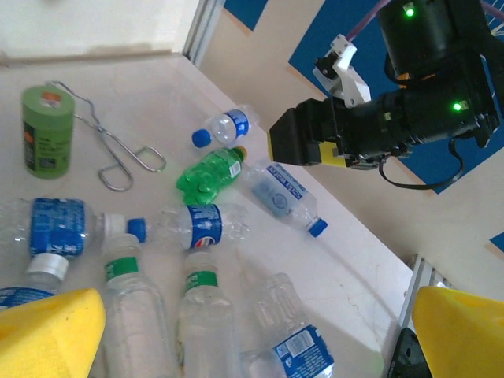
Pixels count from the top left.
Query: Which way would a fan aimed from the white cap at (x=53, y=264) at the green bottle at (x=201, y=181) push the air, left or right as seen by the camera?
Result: Right
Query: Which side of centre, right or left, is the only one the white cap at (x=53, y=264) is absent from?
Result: Right
